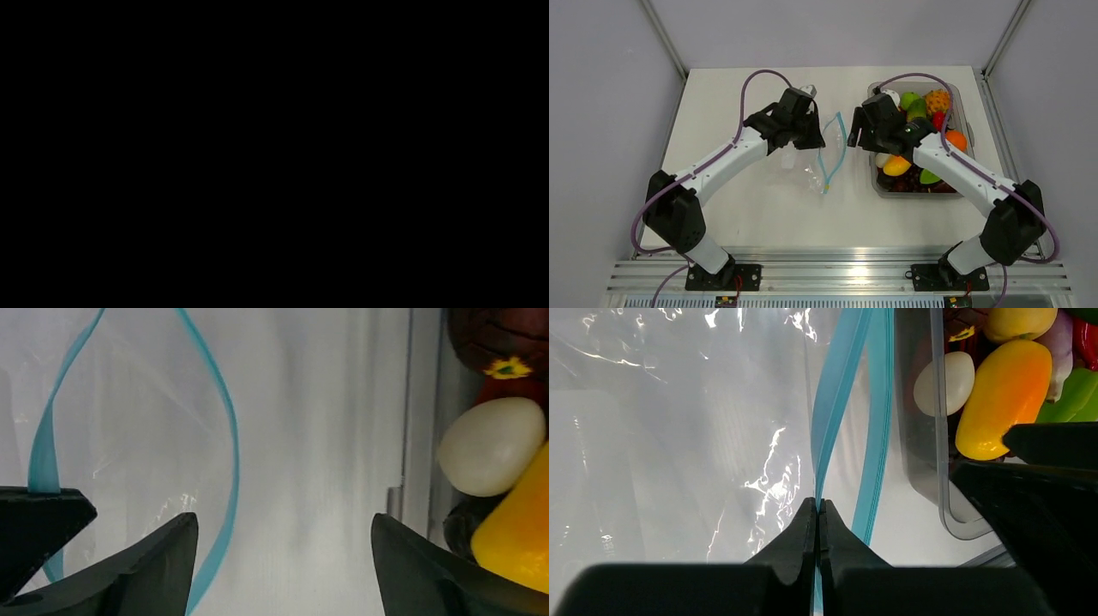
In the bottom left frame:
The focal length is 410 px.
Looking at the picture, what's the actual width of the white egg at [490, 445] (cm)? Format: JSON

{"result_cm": 5.8}

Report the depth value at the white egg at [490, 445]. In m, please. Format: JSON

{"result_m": 0.211}

